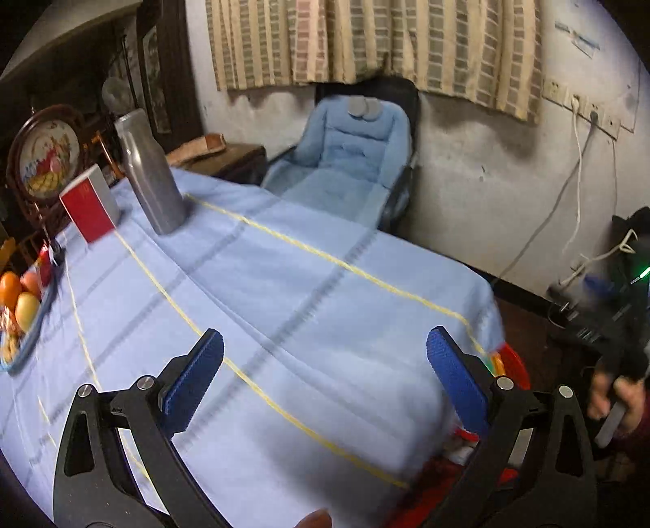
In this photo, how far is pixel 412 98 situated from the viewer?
71.4 cm

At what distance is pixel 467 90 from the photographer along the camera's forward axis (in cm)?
53.5

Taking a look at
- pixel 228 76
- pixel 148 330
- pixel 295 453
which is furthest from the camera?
pixel 228 76

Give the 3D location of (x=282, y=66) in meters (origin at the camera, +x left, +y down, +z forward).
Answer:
(0.178, -0.786, 0.784)

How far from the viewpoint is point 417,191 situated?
101.1 cm

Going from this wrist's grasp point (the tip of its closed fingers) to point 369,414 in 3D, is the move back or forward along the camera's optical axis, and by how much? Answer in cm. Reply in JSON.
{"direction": "forward", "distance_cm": 2.9}

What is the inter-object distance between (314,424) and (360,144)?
92.9cm

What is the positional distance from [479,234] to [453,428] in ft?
3.281

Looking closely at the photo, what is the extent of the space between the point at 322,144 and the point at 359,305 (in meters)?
0.885

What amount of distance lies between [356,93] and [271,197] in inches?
27.92

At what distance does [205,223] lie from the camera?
35.3 cm

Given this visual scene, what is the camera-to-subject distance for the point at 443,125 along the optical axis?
755 mm

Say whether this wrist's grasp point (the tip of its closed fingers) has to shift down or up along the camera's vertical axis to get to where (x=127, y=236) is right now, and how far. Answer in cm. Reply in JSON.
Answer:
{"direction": "up", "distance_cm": 7.8}

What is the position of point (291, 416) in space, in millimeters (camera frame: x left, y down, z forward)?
(27, 121, 165)

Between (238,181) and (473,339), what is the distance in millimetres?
1334

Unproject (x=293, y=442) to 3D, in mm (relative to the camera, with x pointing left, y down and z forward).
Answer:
(25, 136, 149)

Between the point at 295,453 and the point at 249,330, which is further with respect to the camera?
the point at 249,330

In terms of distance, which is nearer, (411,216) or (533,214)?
(533,214)

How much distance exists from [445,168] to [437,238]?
0.359m

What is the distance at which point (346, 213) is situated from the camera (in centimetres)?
83.0

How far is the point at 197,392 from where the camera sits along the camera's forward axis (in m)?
0.075

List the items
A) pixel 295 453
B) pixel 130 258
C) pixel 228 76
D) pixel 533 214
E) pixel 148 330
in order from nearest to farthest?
pixel 295 453
pixel 148 330
pixel 130 258
pixel 533 214
pixel 228 76

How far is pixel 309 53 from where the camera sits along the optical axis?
2.225 ft

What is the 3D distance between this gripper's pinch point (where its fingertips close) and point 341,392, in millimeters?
83

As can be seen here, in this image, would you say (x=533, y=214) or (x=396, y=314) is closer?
(x=396, y=314)

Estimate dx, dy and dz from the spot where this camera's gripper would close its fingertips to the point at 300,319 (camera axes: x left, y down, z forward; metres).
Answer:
(0.025, 0.020, 0.100)

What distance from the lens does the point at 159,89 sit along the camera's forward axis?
1.147 metres
